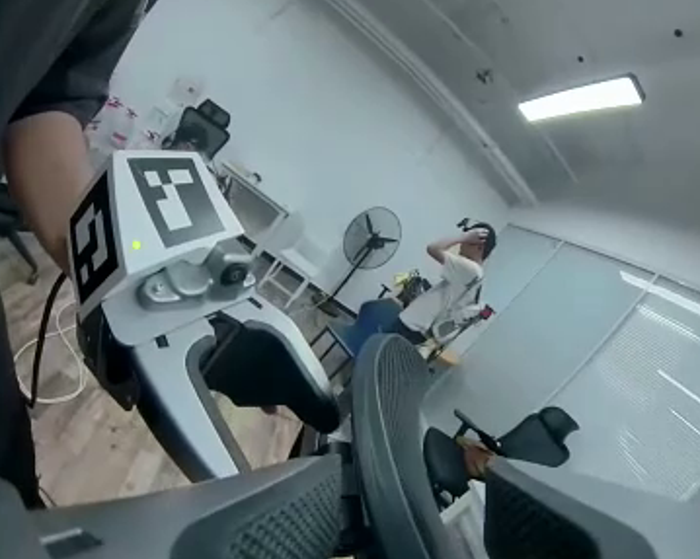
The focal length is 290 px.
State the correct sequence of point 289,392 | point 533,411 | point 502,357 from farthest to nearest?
point 502,357, point 533,411, point 289,392

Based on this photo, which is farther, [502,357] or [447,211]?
[447,211]

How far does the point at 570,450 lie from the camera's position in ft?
4.198

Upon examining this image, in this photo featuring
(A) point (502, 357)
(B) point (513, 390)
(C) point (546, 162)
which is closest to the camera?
(B) point (513, 390)

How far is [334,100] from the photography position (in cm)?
309.7

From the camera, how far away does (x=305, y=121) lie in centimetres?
313.7

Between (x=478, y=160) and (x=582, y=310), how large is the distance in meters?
2.277

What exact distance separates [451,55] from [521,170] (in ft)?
5.299

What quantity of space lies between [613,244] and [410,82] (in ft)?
8.903

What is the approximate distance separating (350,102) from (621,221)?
2945mm

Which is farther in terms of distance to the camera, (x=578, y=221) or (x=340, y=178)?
(x=340, y=178)

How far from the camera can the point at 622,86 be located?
107.6 centimetres

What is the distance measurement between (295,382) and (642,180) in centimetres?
326.3

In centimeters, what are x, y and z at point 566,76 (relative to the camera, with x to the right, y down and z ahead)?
(183.3, -196.8, 202.8)

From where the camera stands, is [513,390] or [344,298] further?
[344,298]

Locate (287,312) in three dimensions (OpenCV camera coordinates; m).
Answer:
(-0.589, 0.302, 2.802)

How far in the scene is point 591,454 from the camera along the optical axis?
1.153m

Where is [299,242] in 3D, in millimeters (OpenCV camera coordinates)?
(-522, -382, 3114)

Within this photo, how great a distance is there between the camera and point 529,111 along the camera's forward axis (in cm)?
196.6

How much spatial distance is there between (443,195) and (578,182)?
155.1 centimetres

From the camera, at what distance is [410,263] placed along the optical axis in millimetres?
3528

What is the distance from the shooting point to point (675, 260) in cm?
128.4

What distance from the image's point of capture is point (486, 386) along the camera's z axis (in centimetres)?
216.1
